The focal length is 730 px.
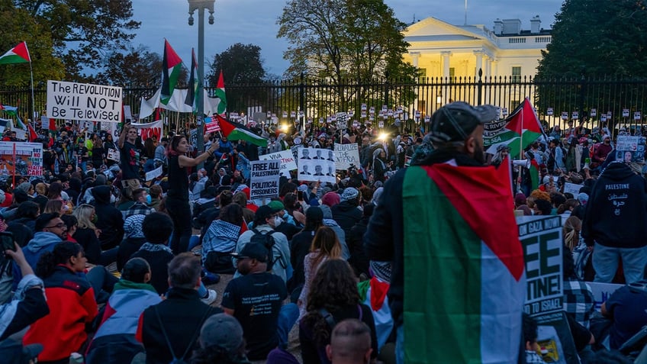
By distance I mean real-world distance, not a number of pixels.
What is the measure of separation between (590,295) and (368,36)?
34.1 m

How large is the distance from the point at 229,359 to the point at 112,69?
1891 inches

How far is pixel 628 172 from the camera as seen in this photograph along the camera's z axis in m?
7.58

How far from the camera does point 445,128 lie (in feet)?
9.95

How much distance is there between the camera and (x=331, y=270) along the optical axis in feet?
14.6

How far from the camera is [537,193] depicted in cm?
1047

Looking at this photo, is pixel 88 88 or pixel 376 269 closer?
pixel 376 269

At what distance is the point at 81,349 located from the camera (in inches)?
217

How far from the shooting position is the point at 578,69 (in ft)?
143

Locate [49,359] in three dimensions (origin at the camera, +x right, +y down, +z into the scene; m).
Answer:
(-2.02, 1.30, 5.33)

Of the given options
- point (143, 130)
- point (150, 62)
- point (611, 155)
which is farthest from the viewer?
point (150, 62)

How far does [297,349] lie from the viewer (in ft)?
23.1

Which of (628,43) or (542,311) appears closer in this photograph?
(542,311)

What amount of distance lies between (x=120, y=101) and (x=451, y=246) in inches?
656

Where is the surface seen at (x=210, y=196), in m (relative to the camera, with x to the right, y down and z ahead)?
(-2.03, 0.26, 12.98)

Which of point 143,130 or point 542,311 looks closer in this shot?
point 542,311

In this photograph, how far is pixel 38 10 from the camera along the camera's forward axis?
4012 centimetres

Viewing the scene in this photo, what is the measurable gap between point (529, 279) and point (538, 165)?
14.8 meters

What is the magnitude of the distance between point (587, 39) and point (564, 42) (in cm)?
202

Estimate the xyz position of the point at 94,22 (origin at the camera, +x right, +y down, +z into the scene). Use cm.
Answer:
(-1354, -945, 4300)

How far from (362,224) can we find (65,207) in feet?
14.6

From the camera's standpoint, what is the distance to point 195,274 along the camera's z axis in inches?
179

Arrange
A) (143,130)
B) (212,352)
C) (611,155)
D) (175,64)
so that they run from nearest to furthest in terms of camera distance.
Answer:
1. (212,352)
2. (611,155)
3. (175,64)
4. (143,130)
